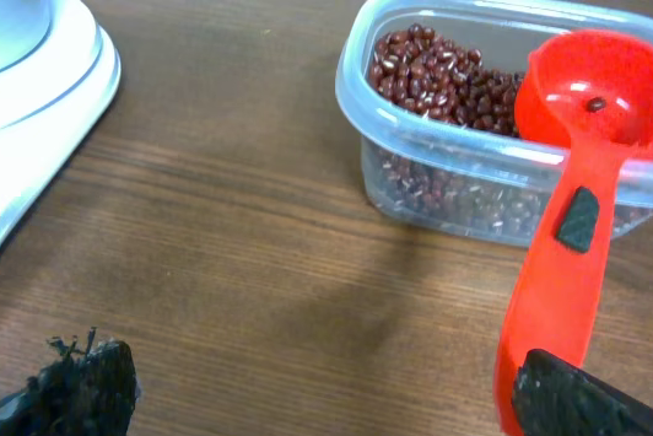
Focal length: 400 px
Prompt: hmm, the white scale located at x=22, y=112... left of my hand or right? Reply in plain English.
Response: Aligning the TCP with the white scale located at x=22, y=112 requires a shift to the left.

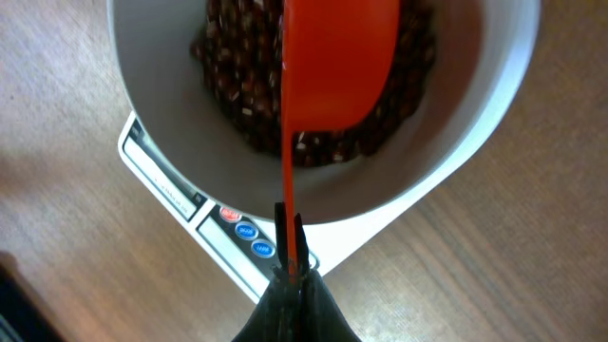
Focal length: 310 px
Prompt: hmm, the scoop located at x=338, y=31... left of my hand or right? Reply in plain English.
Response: Aligning the TCP with the scoop located at x=338, y=31 requires a shift to the right.

